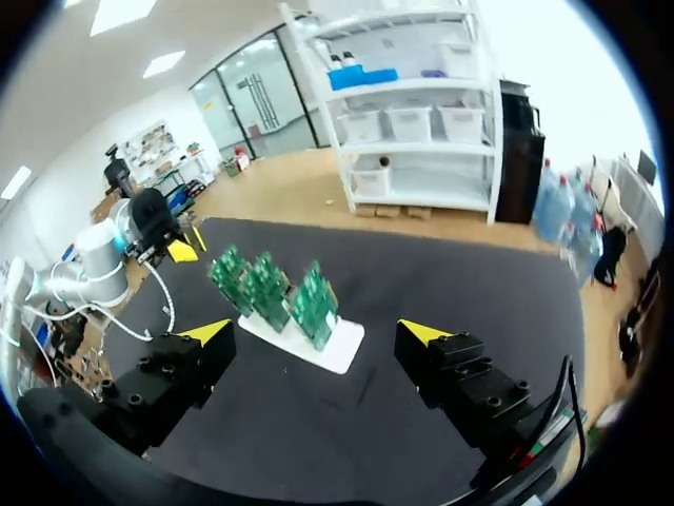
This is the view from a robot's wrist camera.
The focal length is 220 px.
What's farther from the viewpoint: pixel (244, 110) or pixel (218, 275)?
pixel (244, 110)
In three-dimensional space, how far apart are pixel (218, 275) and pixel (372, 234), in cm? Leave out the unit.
31
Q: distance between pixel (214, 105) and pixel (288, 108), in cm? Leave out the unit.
176
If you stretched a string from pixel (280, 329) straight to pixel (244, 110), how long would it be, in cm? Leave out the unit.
426
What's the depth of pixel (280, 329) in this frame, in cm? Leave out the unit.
31
